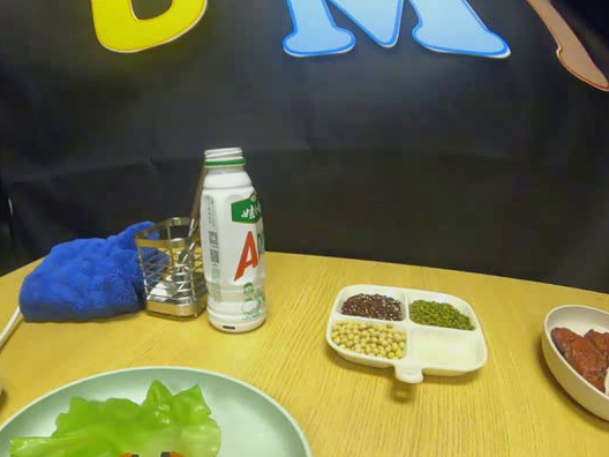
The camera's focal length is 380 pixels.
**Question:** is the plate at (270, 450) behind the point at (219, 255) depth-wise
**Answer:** No.

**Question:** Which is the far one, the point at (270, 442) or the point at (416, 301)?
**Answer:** The point at (416, 301), by depth.

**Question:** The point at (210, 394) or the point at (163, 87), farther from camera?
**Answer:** the point at (163, 87)

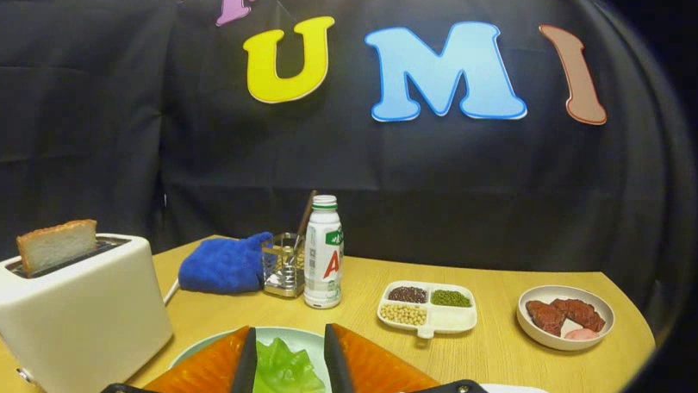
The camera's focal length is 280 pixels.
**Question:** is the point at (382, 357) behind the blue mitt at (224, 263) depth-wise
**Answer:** No.

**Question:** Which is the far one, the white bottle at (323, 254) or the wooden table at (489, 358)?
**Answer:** The white bottle, by depth.

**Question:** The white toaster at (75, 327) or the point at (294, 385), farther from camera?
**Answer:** the point at (294, 385)

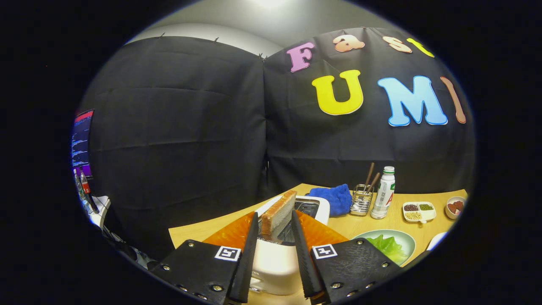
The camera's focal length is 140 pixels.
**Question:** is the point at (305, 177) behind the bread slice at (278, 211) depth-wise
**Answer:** Yes.

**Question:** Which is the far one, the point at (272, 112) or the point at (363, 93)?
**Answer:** The point at (272, 112), by depth.

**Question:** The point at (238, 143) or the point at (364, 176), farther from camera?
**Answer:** the point at (238, 143)

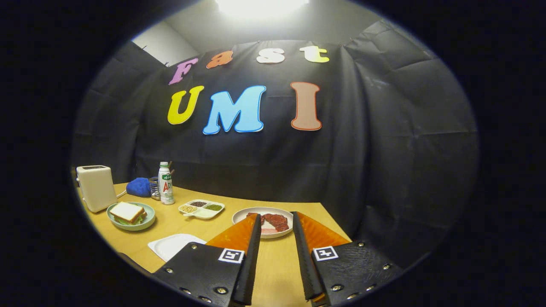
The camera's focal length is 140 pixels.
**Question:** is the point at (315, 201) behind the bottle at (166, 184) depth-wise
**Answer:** Yes.

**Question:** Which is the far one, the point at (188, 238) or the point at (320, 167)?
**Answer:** The point at (320, 167), by depth.

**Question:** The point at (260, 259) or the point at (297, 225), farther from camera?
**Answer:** the point at (260, 259)

